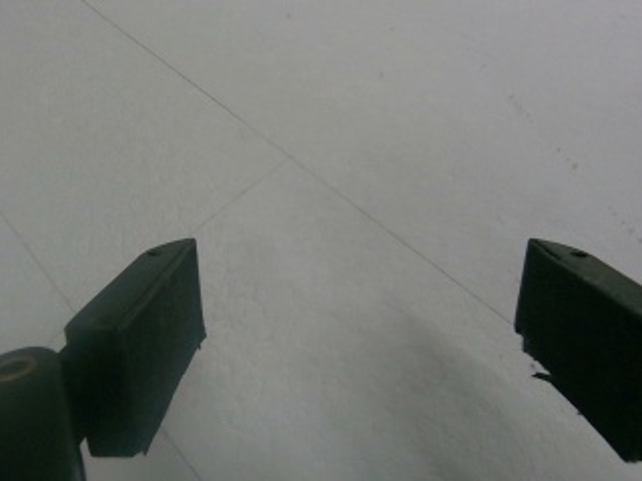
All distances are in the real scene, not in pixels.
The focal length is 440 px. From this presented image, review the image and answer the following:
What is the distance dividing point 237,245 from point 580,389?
11.3 cm

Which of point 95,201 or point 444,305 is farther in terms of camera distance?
point 95,201

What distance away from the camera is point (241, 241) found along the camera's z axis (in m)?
0.158

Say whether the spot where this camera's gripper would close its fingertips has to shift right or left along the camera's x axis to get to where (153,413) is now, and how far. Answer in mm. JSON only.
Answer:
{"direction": "left", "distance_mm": 37}

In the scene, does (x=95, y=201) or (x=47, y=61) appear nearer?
(x=95, y=201)

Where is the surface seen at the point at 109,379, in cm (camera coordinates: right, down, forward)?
(-3.2, 2.1, 6.5)

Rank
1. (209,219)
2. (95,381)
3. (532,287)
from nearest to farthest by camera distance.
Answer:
(95,381), (532,287), (209,219)

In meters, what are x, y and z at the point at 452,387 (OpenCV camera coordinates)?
(0.040, 0.045, 0.132)

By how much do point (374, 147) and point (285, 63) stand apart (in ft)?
0.213

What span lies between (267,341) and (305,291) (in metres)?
0.021

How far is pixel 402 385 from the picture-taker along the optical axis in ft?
0.435

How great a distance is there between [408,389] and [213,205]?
3.76 inches

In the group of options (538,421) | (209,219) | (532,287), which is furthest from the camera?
(209,219)

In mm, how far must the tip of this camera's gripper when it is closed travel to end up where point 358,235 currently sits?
47

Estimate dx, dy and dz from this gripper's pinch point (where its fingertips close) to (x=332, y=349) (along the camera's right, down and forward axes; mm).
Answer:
(-5, 28, 26)

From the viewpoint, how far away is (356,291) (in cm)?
14.8

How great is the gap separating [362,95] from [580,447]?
0.501 feet

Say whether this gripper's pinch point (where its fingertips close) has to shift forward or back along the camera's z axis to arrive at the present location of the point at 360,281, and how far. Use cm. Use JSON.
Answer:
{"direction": "forward", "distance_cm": 3.7}

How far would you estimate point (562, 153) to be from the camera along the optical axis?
0.576 feet

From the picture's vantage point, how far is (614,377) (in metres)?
0.072

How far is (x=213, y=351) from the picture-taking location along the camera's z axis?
13.9 cm

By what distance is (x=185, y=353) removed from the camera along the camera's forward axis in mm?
89

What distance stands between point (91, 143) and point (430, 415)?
0.167 metres

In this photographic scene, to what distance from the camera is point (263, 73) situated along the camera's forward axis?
0.201 meters

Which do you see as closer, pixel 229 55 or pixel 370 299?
pixel 370 299

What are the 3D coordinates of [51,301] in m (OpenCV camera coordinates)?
(-0.092, 0.021, 0.148)

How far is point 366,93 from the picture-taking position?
19.4 cm
